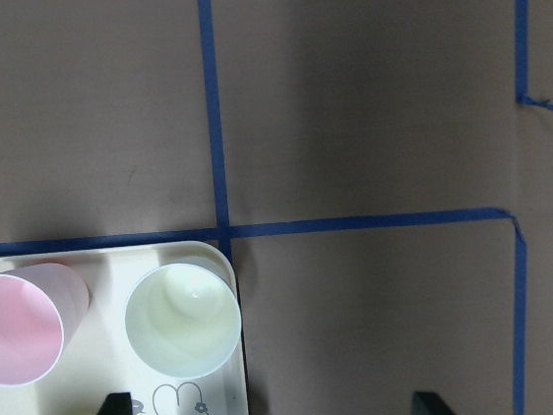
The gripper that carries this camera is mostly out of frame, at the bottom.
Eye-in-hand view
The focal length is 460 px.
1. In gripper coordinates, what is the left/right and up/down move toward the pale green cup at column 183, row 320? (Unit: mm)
61 to the left, 35 down
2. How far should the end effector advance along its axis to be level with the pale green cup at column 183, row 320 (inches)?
8.4
